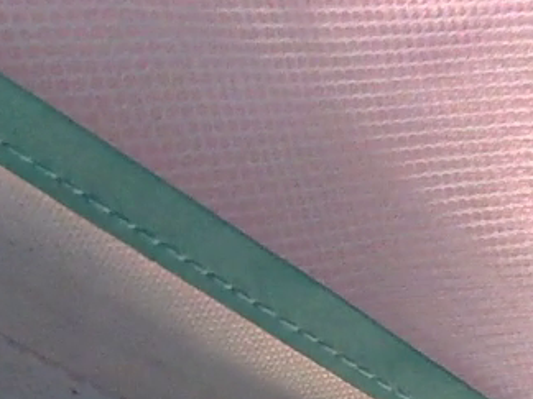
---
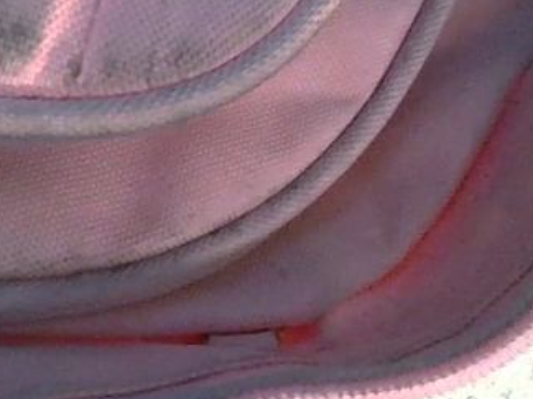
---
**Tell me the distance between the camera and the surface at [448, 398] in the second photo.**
8.0 inches

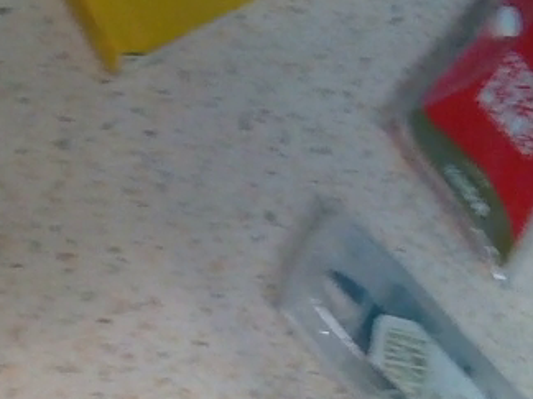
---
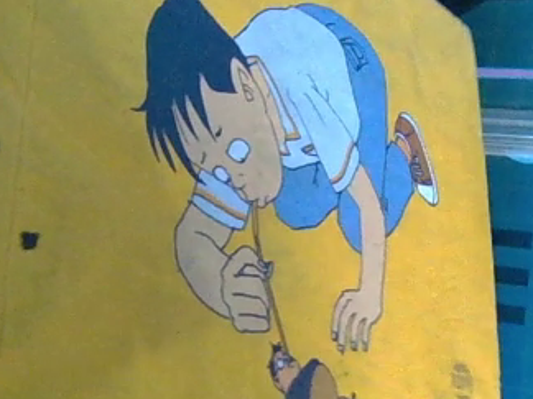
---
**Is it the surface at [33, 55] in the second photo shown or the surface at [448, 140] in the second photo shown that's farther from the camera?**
the surface at [448, 140] in the second photo shown

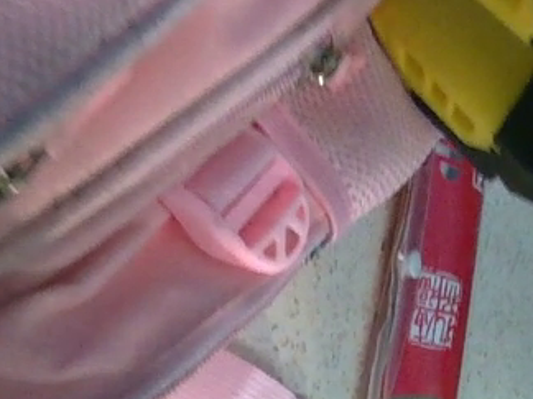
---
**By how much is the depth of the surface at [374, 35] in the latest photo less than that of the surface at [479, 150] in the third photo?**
3.2 inches

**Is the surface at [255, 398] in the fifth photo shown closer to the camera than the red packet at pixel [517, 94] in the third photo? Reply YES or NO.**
YES

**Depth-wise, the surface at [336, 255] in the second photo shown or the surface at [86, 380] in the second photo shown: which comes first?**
the surface at [86, 380] in the second photo shown

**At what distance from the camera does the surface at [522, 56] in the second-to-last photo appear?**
27.3 inches

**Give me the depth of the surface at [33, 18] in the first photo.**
3.2 inches

